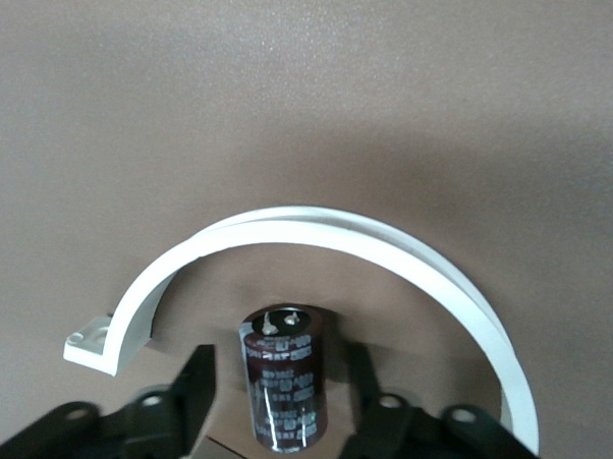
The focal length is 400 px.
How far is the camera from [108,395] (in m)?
0.196

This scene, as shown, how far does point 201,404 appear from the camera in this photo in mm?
138

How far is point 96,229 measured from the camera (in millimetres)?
169

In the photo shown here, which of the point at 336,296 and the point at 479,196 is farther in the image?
the point at 336,296

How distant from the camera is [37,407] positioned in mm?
211

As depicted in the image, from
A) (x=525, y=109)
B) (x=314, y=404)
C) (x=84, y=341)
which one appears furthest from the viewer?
(x=84, y=341)

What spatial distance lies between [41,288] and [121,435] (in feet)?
0.374

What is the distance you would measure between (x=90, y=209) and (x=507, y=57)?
0.165 metres

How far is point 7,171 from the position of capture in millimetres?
171

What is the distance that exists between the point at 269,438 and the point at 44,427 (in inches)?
2.83

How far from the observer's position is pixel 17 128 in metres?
0.164

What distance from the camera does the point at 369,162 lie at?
134 millimetres

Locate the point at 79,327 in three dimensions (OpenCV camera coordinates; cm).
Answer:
(-10.9, 4.7, 18.7)

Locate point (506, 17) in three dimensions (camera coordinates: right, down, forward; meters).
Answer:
(0.058, -0.061, 0.114)

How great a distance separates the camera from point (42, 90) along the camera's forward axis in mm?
156

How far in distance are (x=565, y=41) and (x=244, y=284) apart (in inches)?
5.25

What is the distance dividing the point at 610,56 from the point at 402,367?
121 millimetres

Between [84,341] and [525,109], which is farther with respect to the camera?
[84,341]

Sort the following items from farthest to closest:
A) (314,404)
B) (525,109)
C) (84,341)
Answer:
1. (84,341)
2. (314,404)
3. (525,109)

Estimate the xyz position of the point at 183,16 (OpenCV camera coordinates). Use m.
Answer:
(-0.042, -0.073, 0.135)

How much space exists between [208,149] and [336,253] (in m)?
0.062

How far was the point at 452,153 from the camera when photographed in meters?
0.127

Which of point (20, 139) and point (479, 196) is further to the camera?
point (20, 139)
